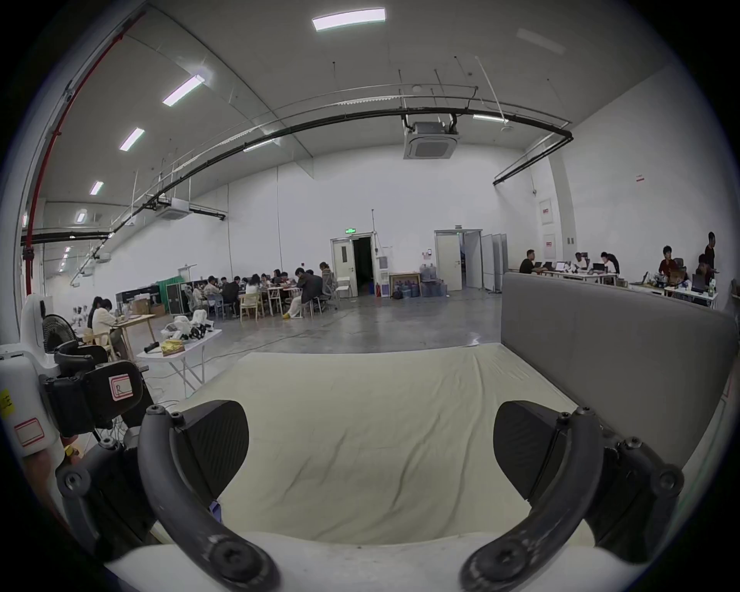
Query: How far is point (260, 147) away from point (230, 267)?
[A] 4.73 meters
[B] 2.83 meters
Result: A
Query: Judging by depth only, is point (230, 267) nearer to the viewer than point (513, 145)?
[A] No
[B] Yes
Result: A
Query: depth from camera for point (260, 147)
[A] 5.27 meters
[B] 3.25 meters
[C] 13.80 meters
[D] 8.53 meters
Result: A
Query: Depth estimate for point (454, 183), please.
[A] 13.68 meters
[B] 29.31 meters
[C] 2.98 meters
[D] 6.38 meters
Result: D
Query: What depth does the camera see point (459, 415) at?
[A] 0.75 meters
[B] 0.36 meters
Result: A
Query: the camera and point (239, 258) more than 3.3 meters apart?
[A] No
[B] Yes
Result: B
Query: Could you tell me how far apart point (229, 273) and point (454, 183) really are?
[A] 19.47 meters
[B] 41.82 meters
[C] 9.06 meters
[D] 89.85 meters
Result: C
